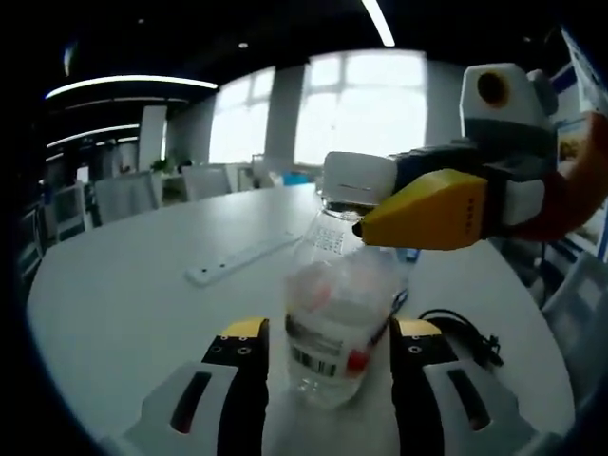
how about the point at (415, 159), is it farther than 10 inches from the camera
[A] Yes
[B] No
[B]
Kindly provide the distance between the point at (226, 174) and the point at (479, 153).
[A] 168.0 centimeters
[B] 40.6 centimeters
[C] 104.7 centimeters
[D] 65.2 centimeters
[A]
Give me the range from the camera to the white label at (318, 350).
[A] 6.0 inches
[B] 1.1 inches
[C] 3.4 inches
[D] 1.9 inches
[C]
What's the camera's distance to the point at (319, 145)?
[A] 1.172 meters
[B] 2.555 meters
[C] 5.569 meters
[B]
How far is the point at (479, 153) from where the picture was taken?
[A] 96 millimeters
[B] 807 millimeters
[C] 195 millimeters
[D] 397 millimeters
[A]
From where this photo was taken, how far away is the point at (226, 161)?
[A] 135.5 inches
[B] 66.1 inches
[A]
